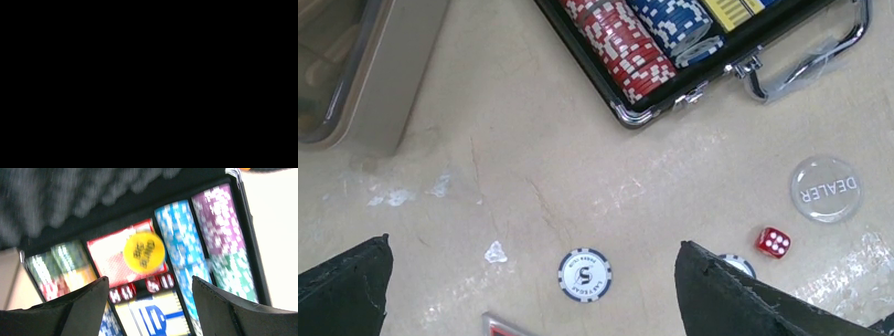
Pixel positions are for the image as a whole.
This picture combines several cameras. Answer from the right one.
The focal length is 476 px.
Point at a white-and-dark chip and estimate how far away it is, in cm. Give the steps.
Pixel: (583, 274)
Edges: (557, 275), (612, 275)
Size in the image = 612 - 557 = 55 px
Real size ~ 4.1 cm
Distance = focal length * real size / size in the image = 476 * 4.1 / 55 = 35.5 cm
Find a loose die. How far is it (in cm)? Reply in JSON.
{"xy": [774, 242], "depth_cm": 34.1}
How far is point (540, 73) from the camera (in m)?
0.38
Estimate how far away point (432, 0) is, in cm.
35.6
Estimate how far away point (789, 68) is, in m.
0.37
